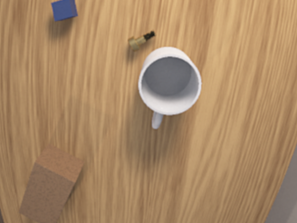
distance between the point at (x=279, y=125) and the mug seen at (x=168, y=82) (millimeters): 220
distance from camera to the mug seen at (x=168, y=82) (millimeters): 426
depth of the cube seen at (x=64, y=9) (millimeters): 365
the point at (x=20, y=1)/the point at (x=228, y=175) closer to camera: point at (x=20, y=1)
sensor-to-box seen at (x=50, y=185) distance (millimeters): 423
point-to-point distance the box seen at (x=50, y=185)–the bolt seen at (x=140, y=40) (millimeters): 280
